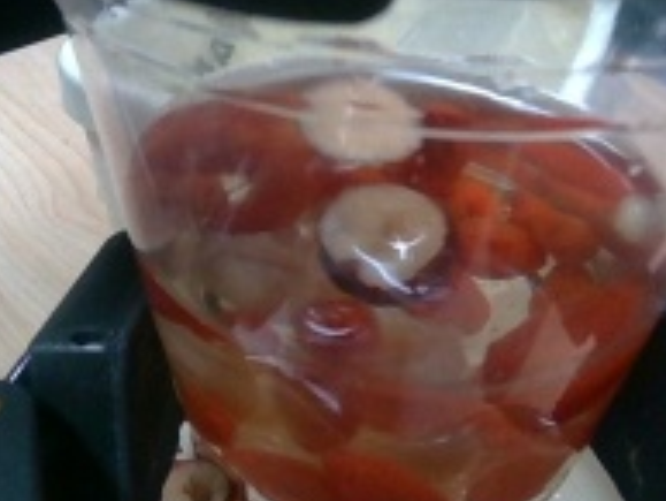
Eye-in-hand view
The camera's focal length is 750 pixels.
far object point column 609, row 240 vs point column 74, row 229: point column 74, row 229
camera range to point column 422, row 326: 0.064 meters
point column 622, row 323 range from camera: 0.072 meters
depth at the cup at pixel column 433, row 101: 0.055 meters
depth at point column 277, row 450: 0.076 meters
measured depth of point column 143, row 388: 0.075 meters
